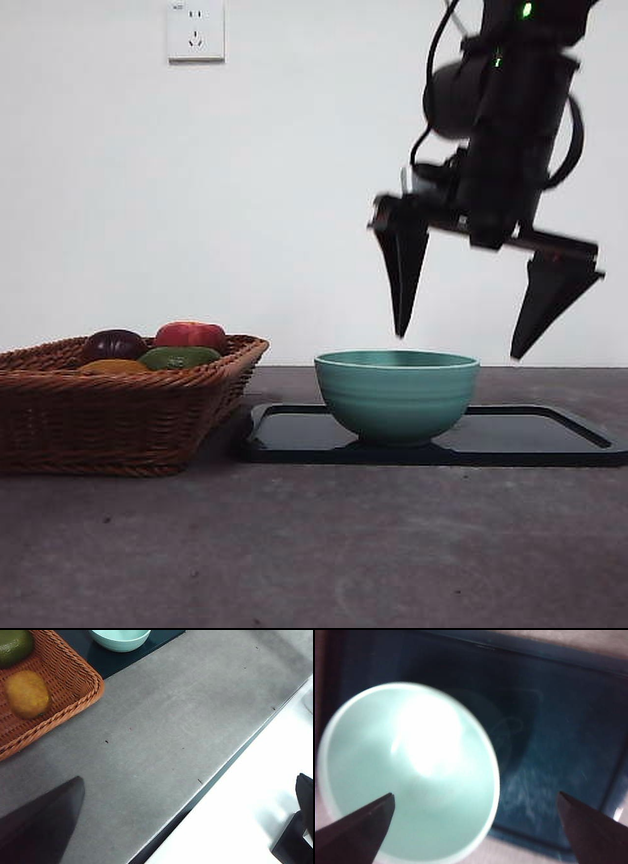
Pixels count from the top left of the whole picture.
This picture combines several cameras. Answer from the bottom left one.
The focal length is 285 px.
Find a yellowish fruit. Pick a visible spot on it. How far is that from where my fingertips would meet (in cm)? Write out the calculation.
Where the fingertips would meet: pixel (193, 782), depth: about 12.3 cm
Yellowish fruit: pixel (26, 694), depth: about 39.5 cm
Forward = object depth - fingertip depth = 39.5 - 12.3 = 27.2 cm
Right of the fingertips: about -22.7 cm
Down from the fingertips: about -5.7 cm
Straight-line distance = sqrt(forward^2 + right^2 + down^2) = sqrt(27.2^2 + (-22.7)^2 + (-5.7)^2) = 35.9 cm
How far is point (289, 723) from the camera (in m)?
0.547
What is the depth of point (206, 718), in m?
0.511
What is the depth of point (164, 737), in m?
0.473
